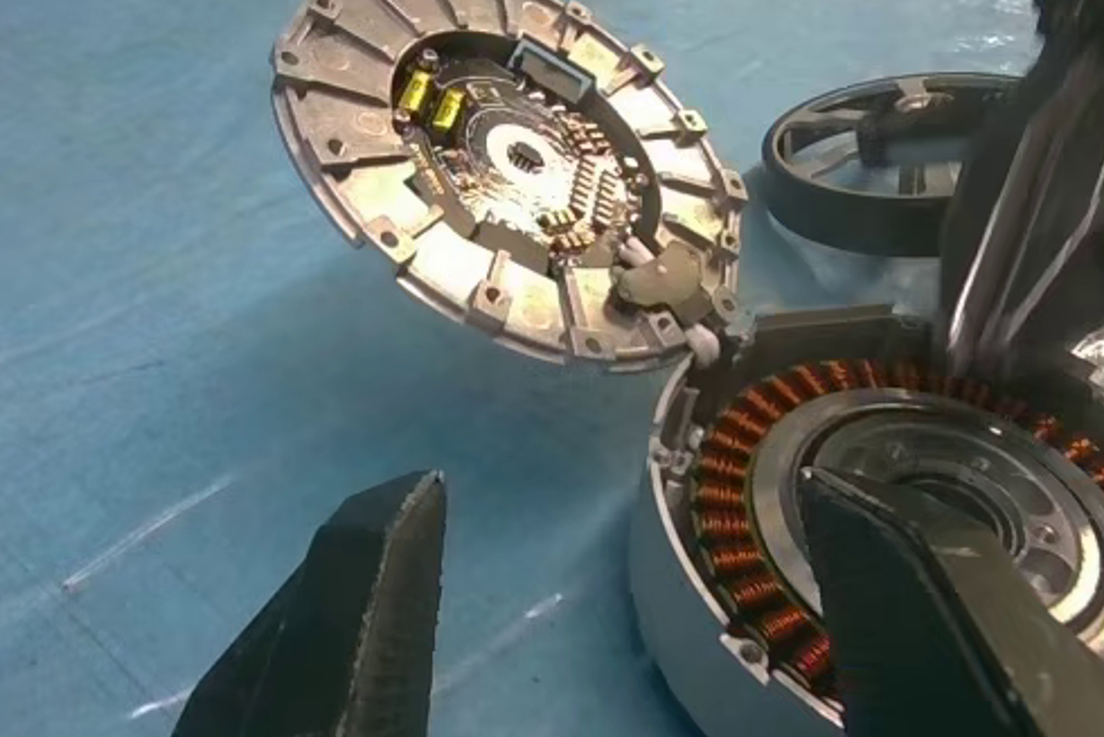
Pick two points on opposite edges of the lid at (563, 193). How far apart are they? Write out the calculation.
Real span ≈ 8.9 cm
Edges: (297, 16), (736, 309)
Span in pixels = sqrt((736 - 297)^2 + (309 - 16)^2) = 528 px
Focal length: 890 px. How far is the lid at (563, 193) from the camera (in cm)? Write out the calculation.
Depth = focal length * real span / span in pixels = 890 * 8.9 / 528 = 15.0 cm
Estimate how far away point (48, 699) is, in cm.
13.3
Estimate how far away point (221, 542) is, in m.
0.155
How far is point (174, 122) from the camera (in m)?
0.255
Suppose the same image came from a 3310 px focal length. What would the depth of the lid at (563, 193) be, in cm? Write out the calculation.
Depth = focal length * real span / span in pixels = 3310 * 8.9 / 528 = 55.8 cm
